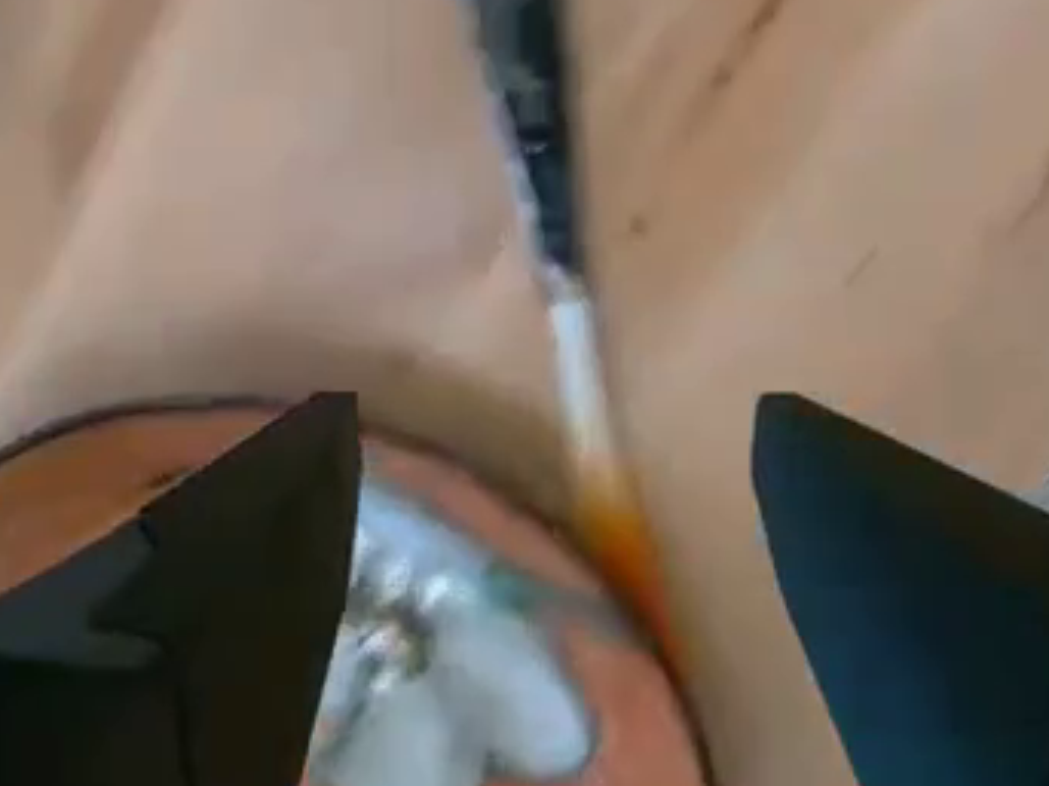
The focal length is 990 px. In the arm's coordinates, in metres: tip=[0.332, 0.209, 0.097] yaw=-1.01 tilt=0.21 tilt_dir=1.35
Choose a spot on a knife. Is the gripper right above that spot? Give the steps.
Knife: at (527, 194)
Going straight down, the gripper lands at: (589, 263)
Gap right in the picture ≈ -0.013 m
Gap up in the picture ≈ 0.014 m
Picture right, in the arm's axes = (cos(yaw), sin(yaw)) = (cos(-1.01), sin(-1.01)) = (0.532, -0.847)
Picture up, in the arm's axes = (-sin(yaw), cos(yaw)) = (0.847, 0.532)
Move = gap right × picture right + gap up × picture up = -0.013 × (0.532, -0.847) + 0.014 × (0.847, 0.532) = (0.005, 0.018) m
Goal = tip + move = (0.332, 0.209) + (0.005, 0.018) = (0.337, 0.227) m
Length of the move = √(0.005² + 0.018²) = 0.019 m
Lined up (within 0.02 m)? 0.019 < 0.02, so yes
